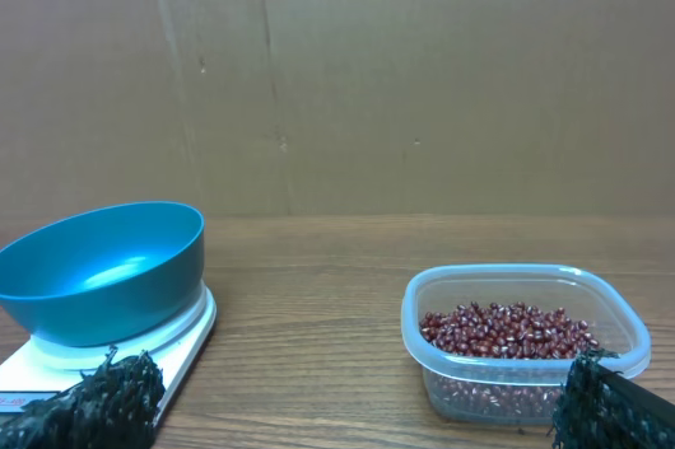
side offset the scale located at (40, 370) (inches) = left by 10.3
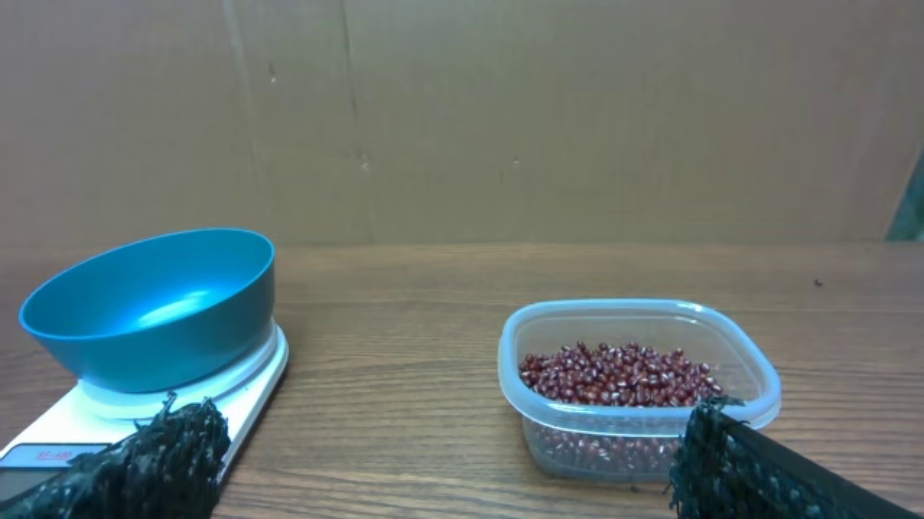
side offset the bowl located at (181, 319) (inches) = left by 6.9
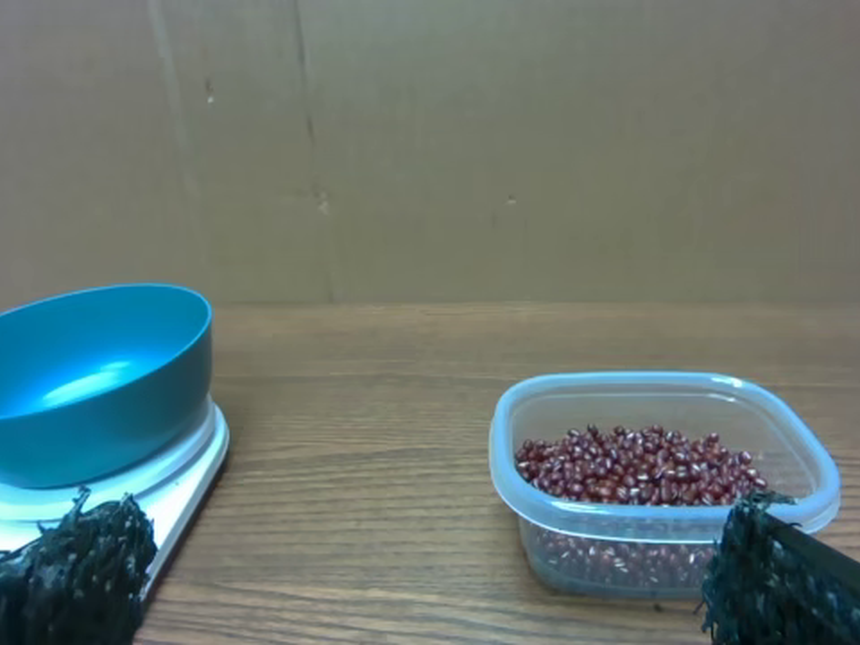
side offset the bowl located at (68, 429) (inches) = left by 7.5
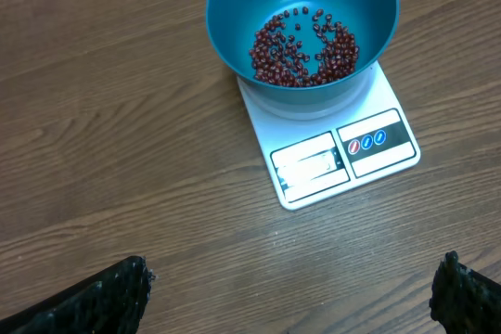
side offset the scale located at (335, 147) (inches) = right by 1.6
